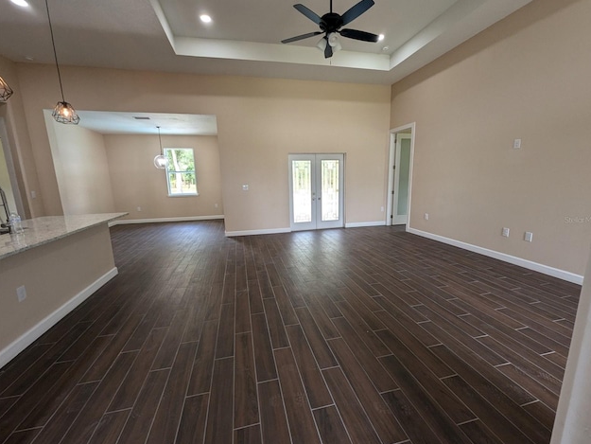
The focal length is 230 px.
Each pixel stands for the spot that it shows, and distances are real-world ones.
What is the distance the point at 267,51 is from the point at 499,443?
5695 millimetres

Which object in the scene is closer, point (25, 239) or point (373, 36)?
point (25, 239)

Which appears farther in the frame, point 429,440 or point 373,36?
point 373,36

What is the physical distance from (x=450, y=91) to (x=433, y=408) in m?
4.99

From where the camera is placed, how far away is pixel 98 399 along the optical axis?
5.07 ft

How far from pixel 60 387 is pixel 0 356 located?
2.18 ft

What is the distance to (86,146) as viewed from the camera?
638 cm

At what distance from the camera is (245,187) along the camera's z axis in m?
5.59

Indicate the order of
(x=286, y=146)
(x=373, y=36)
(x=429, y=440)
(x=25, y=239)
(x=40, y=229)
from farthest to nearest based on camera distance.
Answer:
(x=286, y=146), (x=373, y=36), (x=40, y=229), (x=25, y=239), (x=429, y=440)

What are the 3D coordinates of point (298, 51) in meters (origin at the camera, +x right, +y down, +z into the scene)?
(0.06, -3.34, 4.55)

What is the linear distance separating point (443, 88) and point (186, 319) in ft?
18.6

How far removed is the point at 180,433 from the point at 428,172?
550 centimetres

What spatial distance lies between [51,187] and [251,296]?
4982mm

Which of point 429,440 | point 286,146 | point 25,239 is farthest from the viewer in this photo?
point 286,146

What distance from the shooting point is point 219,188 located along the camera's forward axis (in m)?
8.25

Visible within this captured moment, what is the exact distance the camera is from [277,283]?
10.3ft

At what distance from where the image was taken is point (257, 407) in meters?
1.46

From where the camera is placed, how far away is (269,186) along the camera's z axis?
5.71 metres

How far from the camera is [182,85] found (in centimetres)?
491

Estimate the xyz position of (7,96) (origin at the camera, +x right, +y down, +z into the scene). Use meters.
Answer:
(-2.72, -1.19, 2.23)

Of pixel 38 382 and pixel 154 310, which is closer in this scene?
pixel 38 382

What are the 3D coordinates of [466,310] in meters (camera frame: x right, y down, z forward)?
(1.77, 0.91, 2.41)

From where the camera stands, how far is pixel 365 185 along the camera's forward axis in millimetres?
6242
